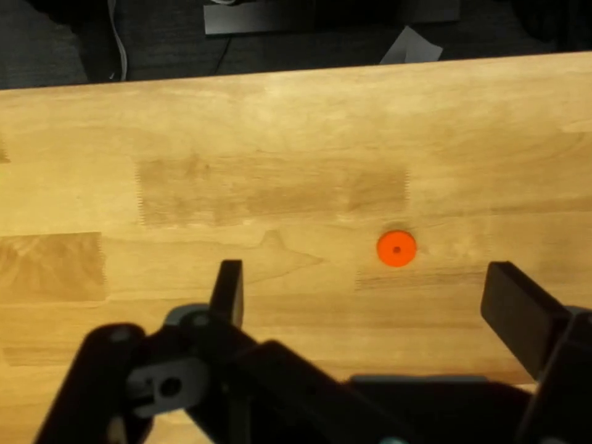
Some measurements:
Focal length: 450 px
[request] What distance separates pixel (116, 344) from the camera in centimetres? Number only.
[reply] 10.1
[request] Distance of pixel (334, 50) from the lens in centimetres? Number only.
[reply] 119.7
[request] From where this photo was taken, how far away is pixel (22, 170) in centimetres? Number only.
[reply] 46.2
[request] Work out how far pixel (383, 159) is from the camera's viewpoint. (Unit: centimetres) Number only.
[reply] 44.3
